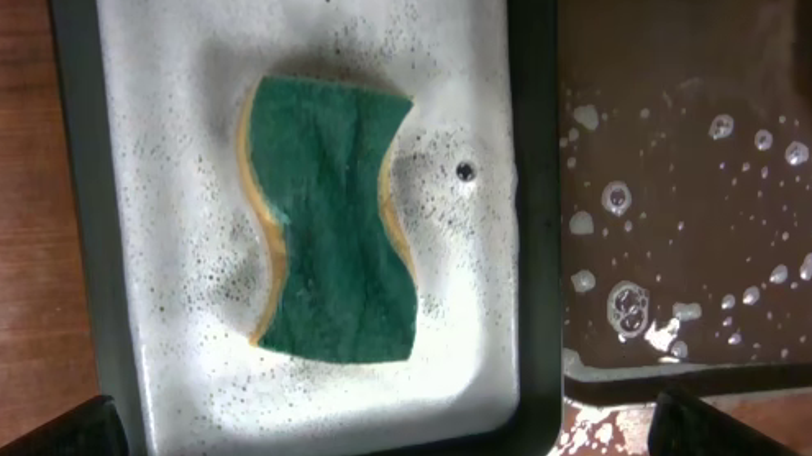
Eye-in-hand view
Q: Would cropping away the left half of this picture keep the part of the soapy sponge tray at (146, 133) in view?
A: No
Q: If a grasp were aimed at the exact centre of this view, on which side of the soapy sponge tray at (146, 133) would the gripper close, right or left?
A: Right
